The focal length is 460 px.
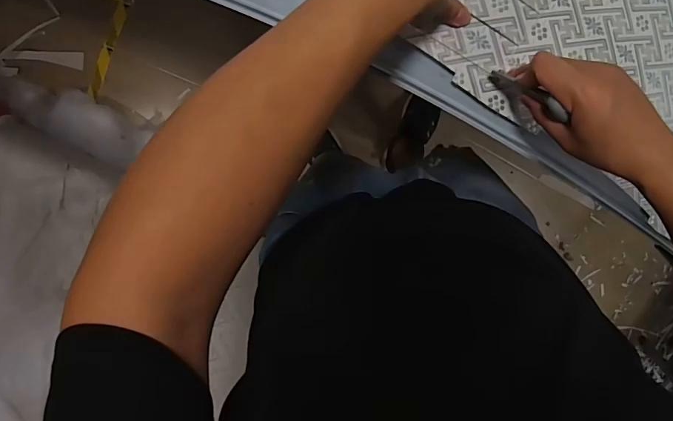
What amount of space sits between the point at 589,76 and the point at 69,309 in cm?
35.8

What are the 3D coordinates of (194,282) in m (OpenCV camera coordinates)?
(-0.069, 0.034, 0.211)

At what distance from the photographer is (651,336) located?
5.023 ft

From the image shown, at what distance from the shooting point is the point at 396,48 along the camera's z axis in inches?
16.03

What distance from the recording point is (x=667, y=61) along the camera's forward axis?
0.379m

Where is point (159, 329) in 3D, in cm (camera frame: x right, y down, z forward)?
(-8.4, 5.4, 19.8)

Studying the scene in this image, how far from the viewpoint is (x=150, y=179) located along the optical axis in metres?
0.202

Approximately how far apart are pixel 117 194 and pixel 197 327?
0.078 meters

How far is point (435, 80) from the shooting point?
0.412m

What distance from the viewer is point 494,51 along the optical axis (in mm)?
389

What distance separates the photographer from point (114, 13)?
4.178 ft

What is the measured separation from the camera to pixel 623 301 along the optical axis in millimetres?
1486

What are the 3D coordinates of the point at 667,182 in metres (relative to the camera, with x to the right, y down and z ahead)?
(0.249, -0.027, 0.279)

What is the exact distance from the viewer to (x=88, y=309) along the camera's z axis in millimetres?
189
